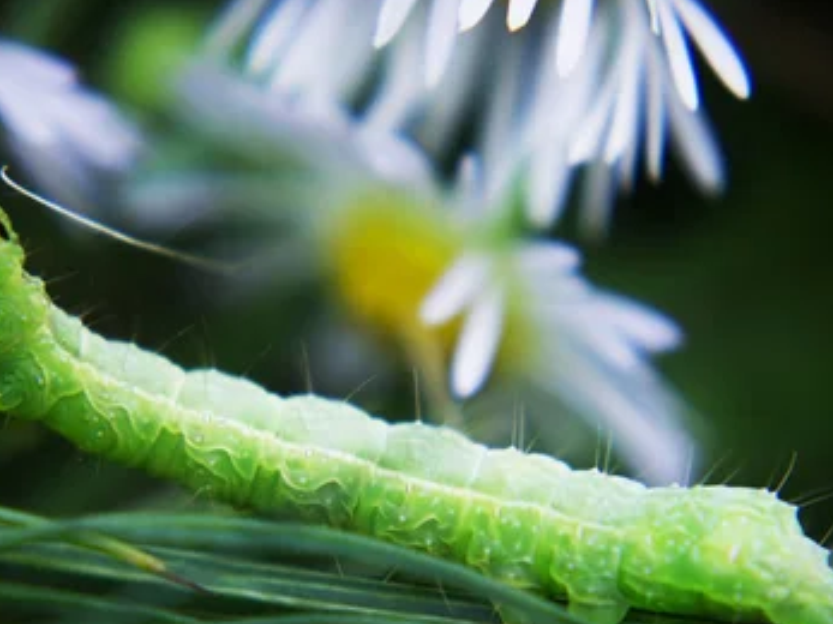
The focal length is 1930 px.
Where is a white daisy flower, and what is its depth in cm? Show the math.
Position in the image: (426, 260)
Edge pixels: (181, 102), (690, 438)
Size in pixels = √((690 − 181)² + (438 − 102)²) = 610 px
Actual size ≈ 2.0 cm
Distance from the camera = focal length × actual size / size in pixels = 1930 × 2.0 / 610 = 6.3 cm
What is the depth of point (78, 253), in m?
0.069
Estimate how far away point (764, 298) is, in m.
0.075
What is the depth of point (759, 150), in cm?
7.5
